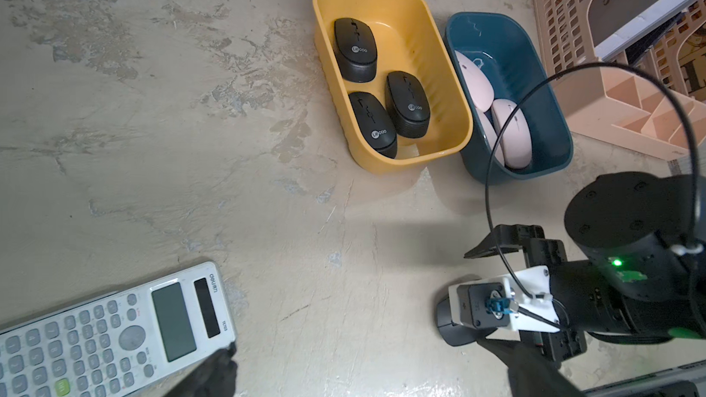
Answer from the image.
Determine if the end effector, advanced 0.11 m along its pointing direction, would still be short of the calculator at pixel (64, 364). Write 1 for yes and 0 for no. Answer: 0
How much should the hand move up or down, in its own frame, to line up with the calculator? Answer: down by 0.119 m
Sideways adjustment for the calculator? Answer: left by 0.245 m
